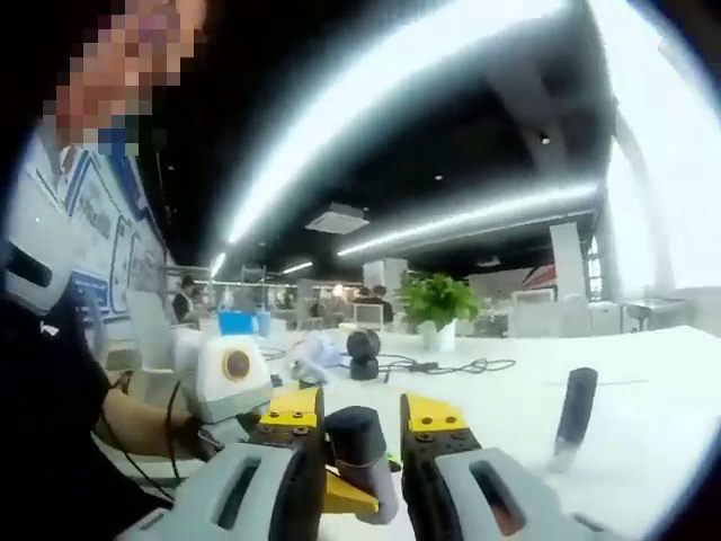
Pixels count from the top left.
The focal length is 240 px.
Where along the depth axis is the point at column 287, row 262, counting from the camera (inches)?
212.5 in

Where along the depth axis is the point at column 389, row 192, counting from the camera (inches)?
131.3 in

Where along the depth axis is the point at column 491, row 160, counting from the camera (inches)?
95.3 in

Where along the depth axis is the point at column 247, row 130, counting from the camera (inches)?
73.0 in

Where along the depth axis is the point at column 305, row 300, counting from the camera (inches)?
207.3 in

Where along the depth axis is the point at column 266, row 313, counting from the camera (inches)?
51.7 in

